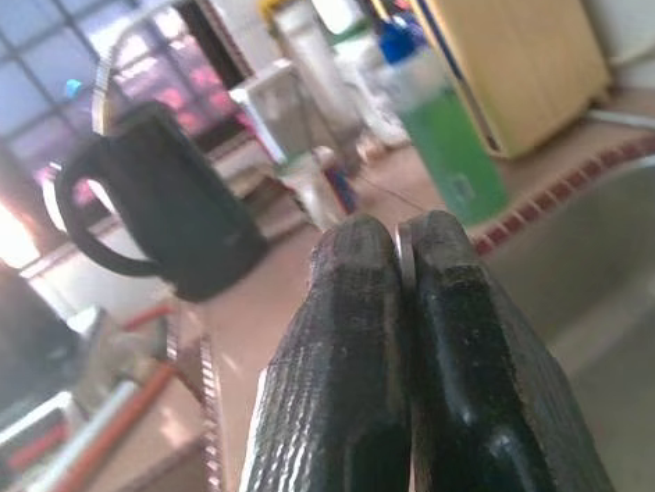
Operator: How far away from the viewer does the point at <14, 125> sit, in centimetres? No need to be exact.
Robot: About 113 cm.
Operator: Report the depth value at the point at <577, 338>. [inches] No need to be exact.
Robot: It's roughly 21 in from the lens.
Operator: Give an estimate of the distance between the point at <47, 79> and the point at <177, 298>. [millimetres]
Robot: Around 592 mm, point to point.
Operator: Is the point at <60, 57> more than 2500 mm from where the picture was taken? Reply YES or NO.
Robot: NO
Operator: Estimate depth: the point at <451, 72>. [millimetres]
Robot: Maybe 536 mm.
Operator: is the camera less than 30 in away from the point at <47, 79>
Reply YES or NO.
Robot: NO
